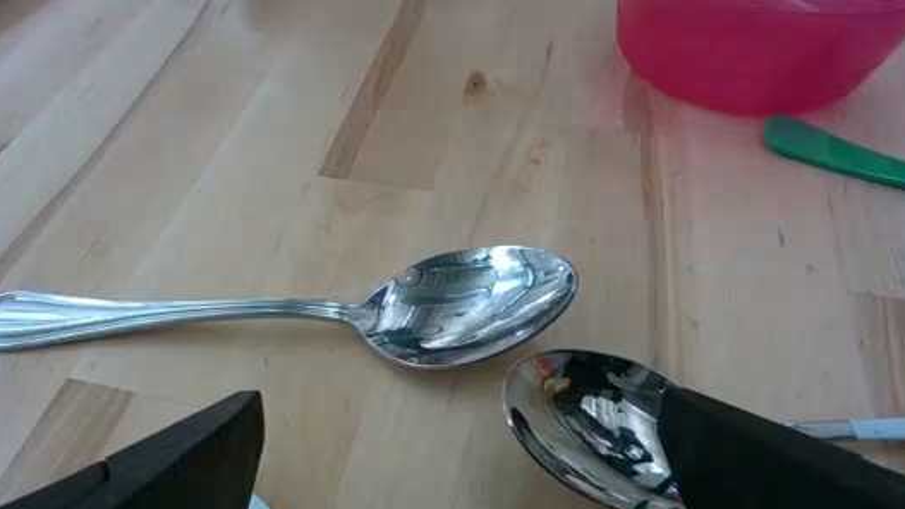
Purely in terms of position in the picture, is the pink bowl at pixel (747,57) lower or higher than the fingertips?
higher
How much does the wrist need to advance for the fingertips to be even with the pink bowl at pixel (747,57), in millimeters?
120 millimeters
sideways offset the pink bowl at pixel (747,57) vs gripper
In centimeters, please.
right by 10.9 centimeters
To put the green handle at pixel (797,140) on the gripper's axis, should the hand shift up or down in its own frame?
up
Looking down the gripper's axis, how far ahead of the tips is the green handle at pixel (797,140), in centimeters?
12.0 centimeters
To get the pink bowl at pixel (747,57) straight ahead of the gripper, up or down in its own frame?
up
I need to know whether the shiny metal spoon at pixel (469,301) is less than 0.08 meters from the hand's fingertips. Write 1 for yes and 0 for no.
1
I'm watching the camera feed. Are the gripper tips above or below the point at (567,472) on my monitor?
above
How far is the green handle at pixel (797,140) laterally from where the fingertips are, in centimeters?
right by 13.4 centimeters
